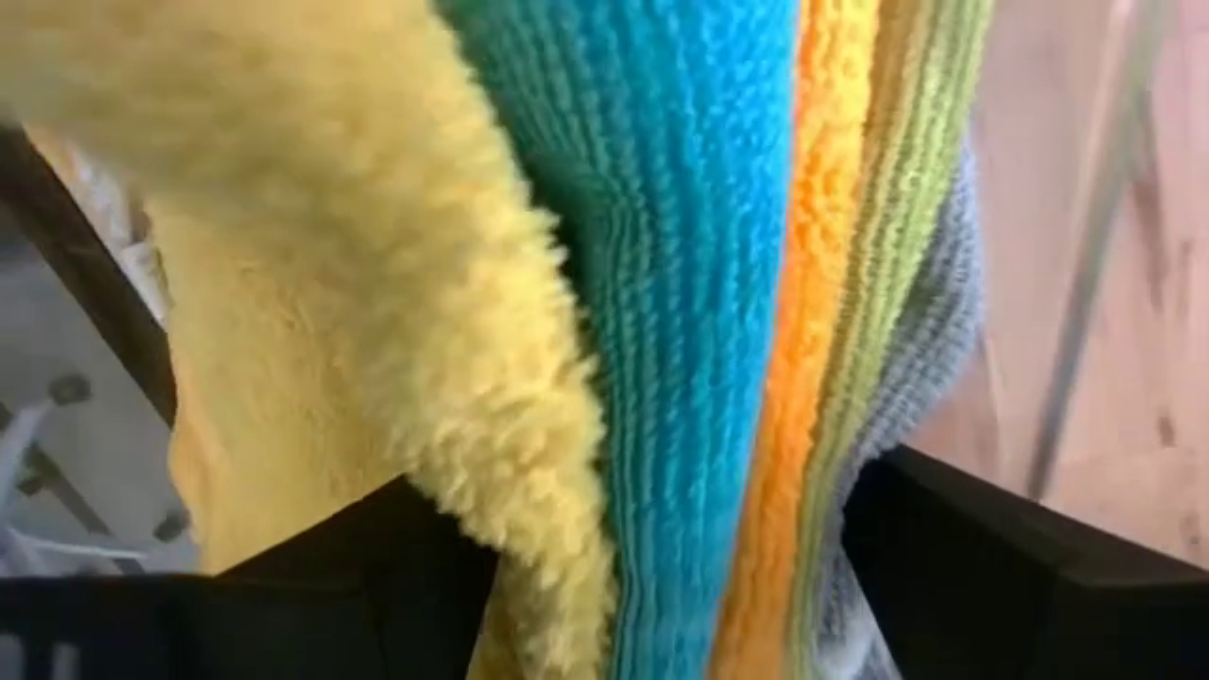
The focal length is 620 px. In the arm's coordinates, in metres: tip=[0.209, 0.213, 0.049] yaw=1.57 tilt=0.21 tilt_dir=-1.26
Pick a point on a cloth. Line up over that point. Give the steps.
Cloth: at (762, 612)
Spot straight below the gripper: (673, 446)
Gap right in the picture ≈ 0.016 m
Gap up in the picture ≈ -0.005 m
Picture right, in the arm's axes = (cos(yaw), sin(yaw)) = (cos(1.57), sin(1.57)) = (0.001, 1.000)
Picture up, in the arm's axes = (-sin(yaw), cos(yaw)) = (-1.000, 0.001)
Move = gap right × picture right + gap up × picture up = 0.016 × (0.001, 1.000) + (-0.005) × (-1.000, 0.001) = (0.005, 0.016) m
Target = tip + move = (0.209, 0.213) + (0.005, 0.016) = (0.214, 0.229) m
Length of the move = √(0.005² + 0.016²) = 0.017 m
Lined up already (within 0.02 m)? 0.017 < 0.02, so yes
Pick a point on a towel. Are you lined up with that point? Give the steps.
Towel: at (380, 361)
Spot straight below the gripper: (673, 446)
Gap right in the picture ≈ -0.028 m
Gap up in the picture ≈ 0.032 m
Picture right, in the arm's axes = (cos(yaw), sin(yaw)) = (cos(1.57), sin(1.57)) = (0.001, 1.000)
Picture up, in the arm's axes = (-sin(yaw), cos(yaw)) = (-1.000, 0.001)
Move = gap right × picture right + gap up × picture up = -0.028 × (0.001, 1.000) + 0.032 × (-1.000, 0.001) = (-0.032, -0.028) m
Target = tip + move = (0.209, 0.213) + (-0.032, -0.028) = (0.177, 0.185) m
Length of the move = √((-0.032)² + (-0.028)²) = 0.043 m
Lined up (within 0.02 m)? 0.043 ≥ 0.02, so no
